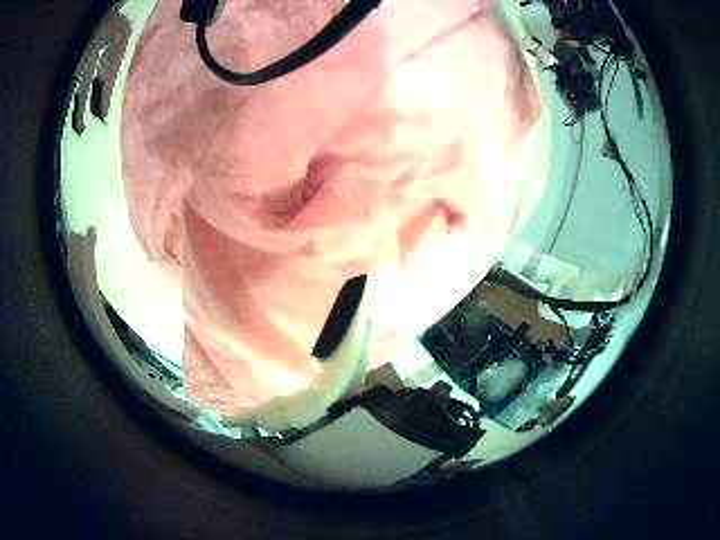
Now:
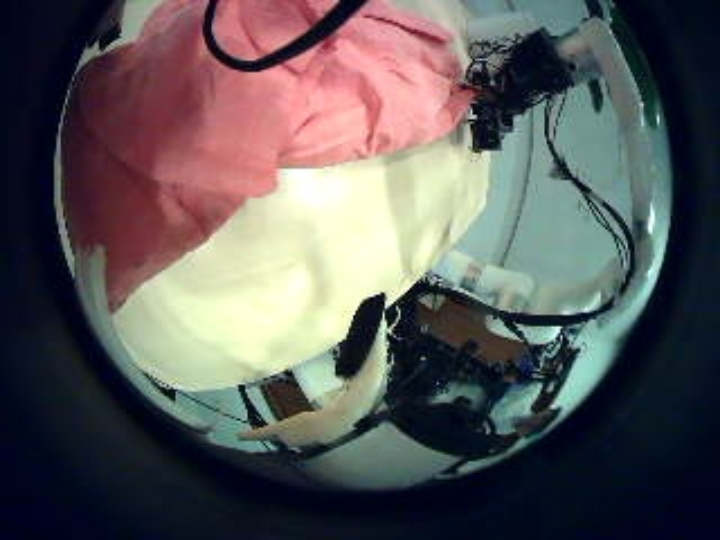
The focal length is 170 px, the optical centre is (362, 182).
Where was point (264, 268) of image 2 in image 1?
[396, 298]
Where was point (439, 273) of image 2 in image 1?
[505, 263]
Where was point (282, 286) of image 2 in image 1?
[404, 305]
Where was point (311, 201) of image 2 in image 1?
[434, 246]
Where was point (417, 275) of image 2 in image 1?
[488, 268]
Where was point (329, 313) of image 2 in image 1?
[427, 311]
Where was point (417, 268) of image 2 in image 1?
[489, 263]
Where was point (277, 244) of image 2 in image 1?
[408, 281]
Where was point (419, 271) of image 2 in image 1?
[490, 264]
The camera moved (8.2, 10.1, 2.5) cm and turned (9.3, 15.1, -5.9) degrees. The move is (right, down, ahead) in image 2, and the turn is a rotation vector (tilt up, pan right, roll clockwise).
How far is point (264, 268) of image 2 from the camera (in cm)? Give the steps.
Match in image 1: (396, 298)
Lens distortion: too large to triangulate
Depth by eye: about 15.3 cm
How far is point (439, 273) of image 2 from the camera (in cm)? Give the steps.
Match in image 1: (505, 263)
Lens distortion: too large to triangulate
Depth by eye: about 45.0 cm
